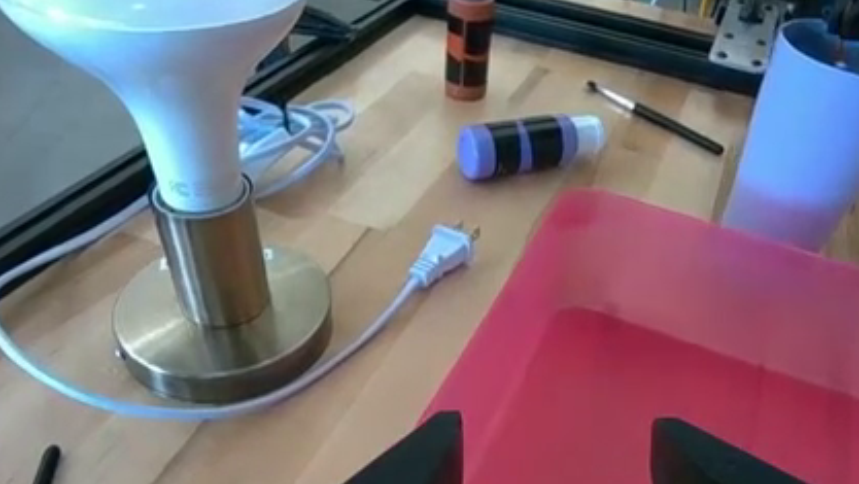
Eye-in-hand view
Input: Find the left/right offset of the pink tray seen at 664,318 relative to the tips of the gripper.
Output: 7.5 cm to the right
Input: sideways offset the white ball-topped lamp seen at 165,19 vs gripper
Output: 10.5 cm to the left
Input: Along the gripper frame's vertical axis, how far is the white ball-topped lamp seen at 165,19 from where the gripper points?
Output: 7.3 cm up
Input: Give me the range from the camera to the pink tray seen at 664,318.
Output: about 34.7 cm
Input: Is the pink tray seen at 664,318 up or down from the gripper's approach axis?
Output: down
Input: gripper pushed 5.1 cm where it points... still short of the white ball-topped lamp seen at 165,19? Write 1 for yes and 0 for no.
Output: 1
